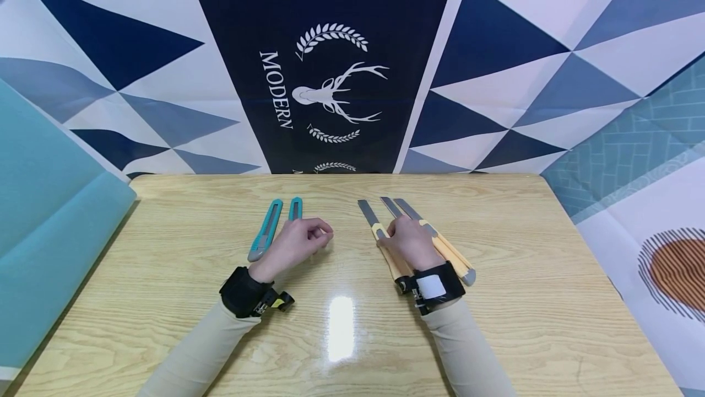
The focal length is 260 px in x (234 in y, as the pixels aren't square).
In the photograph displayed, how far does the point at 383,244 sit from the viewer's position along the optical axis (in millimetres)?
489

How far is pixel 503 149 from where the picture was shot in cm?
54.3

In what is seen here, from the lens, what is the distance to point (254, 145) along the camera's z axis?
0.56m

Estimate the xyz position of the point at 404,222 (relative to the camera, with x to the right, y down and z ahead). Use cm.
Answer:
(10.4, 4.4, 44.4)

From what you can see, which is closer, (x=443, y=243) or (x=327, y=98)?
(x=327, y=98)

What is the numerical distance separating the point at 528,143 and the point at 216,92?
595 millimetres

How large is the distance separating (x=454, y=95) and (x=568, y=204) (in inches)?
16.07

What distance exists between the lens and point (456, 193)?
60.0cm

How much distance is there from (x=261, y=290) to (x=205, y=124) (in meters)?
0.35

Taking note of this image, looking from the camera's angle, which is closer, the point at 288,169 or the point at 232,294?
the point at 232,294

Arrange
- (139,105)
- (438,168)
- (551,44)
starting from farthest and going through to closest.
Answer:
(438,168) → (139,105) → (551,44)

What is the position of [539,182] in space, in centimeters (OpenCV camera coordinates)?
(46.3, -4.3, 61.6)

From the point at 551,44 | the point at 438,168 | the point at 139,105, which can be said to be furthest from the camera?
the point at 438,168

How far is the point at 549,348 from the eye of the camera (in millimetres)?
408

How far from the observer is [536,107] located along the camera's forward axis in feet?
1.43

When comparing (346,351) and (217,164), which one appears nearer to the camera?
(346,351)

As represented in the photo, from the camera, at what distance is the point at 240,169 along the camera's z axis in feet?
2.07

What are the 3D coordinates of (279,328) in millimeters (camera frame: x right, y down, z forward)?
(-106, 237, 429)

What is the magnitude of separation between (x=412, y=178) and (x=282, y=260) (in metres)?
0.39

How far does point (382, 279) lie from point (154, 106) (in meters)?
0.53

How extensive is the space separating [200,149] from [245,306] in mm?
388

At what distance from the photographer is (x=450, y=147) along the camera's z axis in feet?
1.78

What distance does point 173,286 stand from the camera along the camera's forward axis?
0.47 metres
